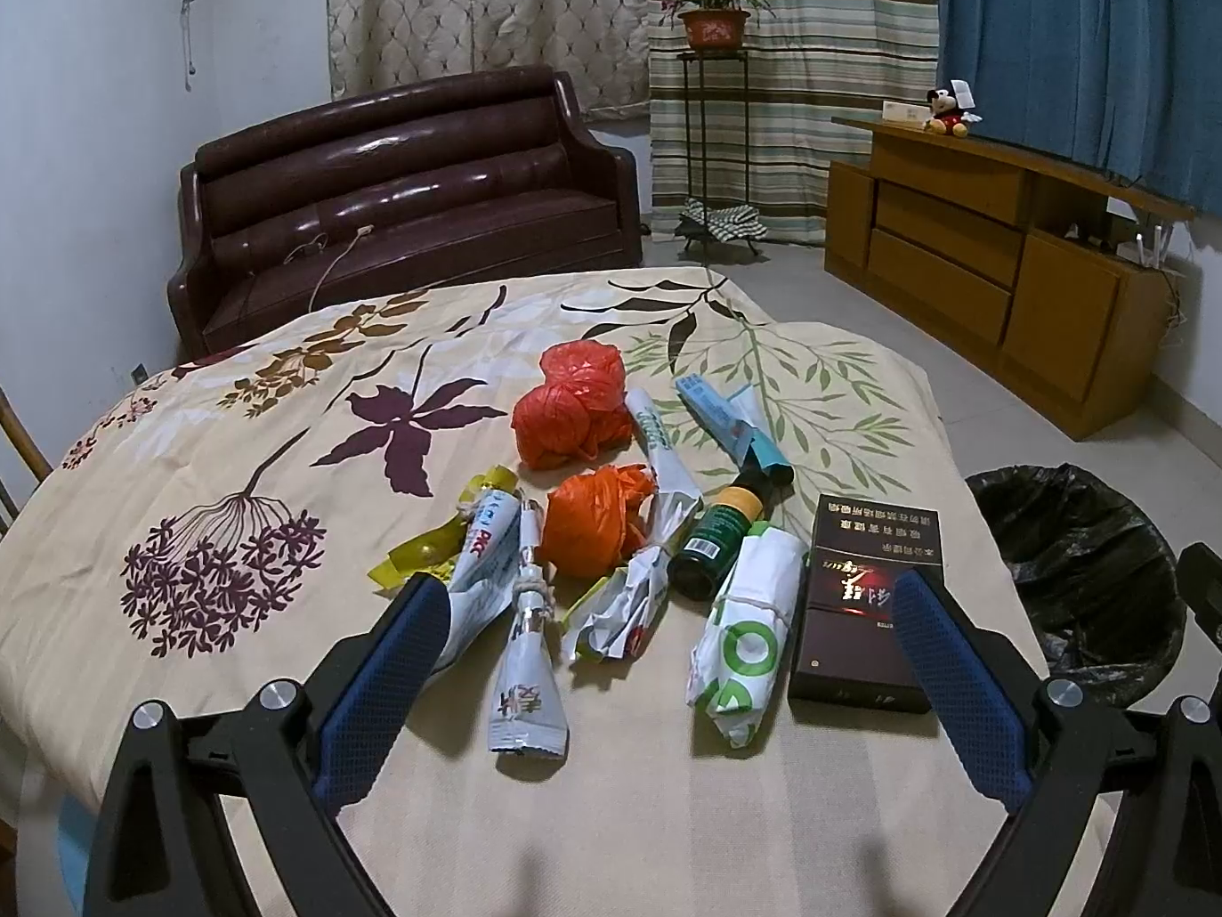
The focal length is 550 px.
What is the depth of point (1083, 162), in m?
1.281
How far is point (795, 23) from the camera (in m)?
1.909
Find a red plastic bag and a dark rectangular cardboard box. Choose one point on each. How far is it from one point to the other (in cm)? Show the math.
Red plastic bag: pixel (569, 417), depth ≈ 27.6 cm
Dark rectangular cardboard box: pixel (850, 658), depth ≈ 16.4 cm
Difference across the image ≈ 13.8 cm
Depth difference = 27.6 - 16.4 = 11.2 cm
Straight-line distance = √(difference across the image² + depth difference²) = √(13.8² + 11.2²) = 17.8 cm
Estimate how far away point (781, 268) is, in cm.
226.6
